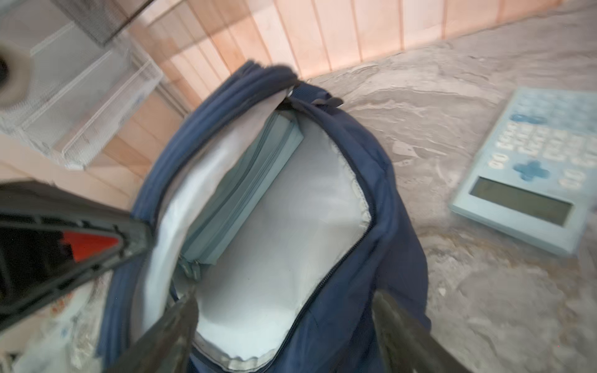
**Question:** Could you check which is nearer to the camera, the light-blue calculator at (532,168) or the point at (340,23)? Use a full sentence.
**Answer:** Between the point at (340,23) and the light-blue calculator at (532,168), the nearer to the camera turns out to be the light-blue calculator at (532,168).

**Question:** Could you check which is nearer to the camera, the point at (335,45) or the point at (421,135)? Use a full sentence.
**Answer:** Between the point at (421,135) and the point at (335,45), the nearer to the camera turns out to be the point at (421,135).

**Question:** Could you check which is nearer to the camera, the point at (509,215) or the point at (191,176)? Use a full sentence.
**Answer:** Between the point at (191,176) and the point at (509,215), the nearer to the camera turns out to be the point at (191,176).

